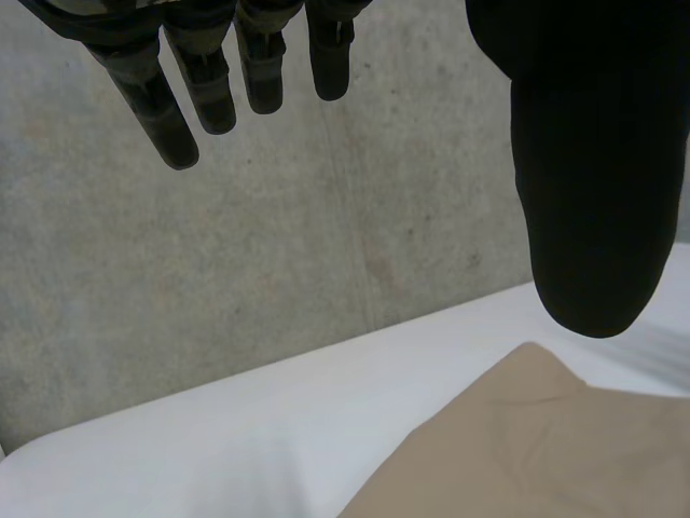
Q: The spot at [234, 150] or the spot at [427, 247]: which one is farther away from the camera?
A: spot at [427, 247]
Q: Give the depth of the spot at [134, 360] relative to the camera. I need it in mm. Digits only.
A: 627
Q: camera distance: the spot at [486, 409] less than the spot at [181, 92]?
A: yes
Q: What distance separates the spot at [234, 150] from the spot at [181, 92], in mm? Digits only.
A: 104
Q: Estimate depth: the spot at [128, 267]. I need it in mm. Digits only.
A: 605
Q: Measure the spot at [427, 247] to the spot at [134, 360], straight line. I need it in mm. Digits only.
A: 500
